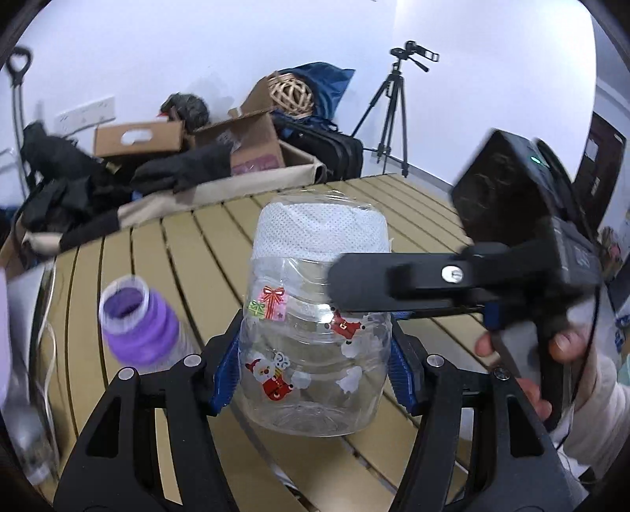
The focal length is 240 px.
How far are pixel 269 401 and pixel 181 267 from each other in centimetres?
25.8

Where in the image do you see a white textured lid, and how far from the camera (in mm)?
(321, 229), 99 mm

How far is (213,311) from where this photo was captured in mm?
243

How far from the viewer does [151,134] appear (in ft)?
1.294

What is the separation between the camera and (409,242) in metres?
0.403

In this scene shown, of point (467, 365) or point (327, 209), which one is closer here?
point (327, 209)

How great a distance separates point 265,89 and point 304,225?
0.676 meters

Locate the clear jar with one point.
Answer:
[315, 347]

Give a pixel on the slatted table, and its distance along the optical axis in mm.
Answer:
(189,252), 315 mm

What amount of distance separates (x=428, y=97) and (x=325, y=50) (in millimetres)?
1407

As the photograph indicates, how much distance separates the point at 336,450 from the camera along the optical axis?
149 mm

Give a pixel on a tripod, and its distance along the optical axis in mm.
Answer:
(390, 114), 954 mm

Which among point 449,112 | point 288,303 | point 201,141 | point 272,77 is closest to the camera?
point 288,303

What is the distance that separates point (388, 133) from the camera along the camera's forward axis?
1.156 m

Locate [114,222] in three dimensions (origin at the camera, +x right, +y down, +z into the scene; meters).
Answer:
(-0.351, -0.056, 0.319)

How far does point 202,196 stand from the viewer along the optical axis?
406 mm

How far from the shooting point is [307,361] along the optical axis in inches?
3.48

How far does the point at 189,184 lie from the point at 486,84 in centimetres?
212.2

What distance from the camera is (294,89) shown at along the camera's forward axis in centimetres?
72.8

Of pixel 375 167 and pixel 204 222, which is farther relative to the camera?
pixel 375 167

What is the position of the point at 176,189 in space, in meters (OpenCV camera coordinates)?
(-0.237, -0.113, 0.360)
